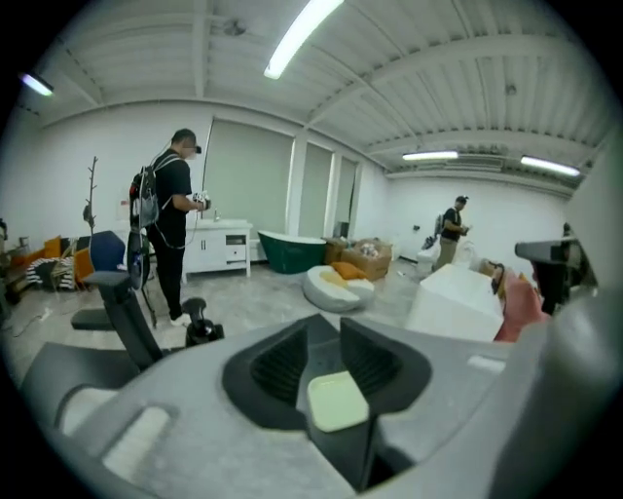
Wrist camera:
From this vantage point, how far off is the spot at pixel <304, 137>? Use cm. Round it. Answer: Close to 252cm.
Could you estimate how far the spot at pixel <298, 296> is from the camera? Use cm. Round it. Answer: Approximately 178cm.
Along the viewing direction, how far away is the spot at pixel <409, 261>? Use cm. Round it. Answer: Close to 391cm.
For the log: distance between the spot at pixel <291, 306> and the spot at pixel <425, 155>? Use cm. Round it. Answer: Best guess: 365cm.
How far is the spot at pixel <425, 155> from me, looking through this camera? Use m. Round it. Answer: The depth is 2.33m.
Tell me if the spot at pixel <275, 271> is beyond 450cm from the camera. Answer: no
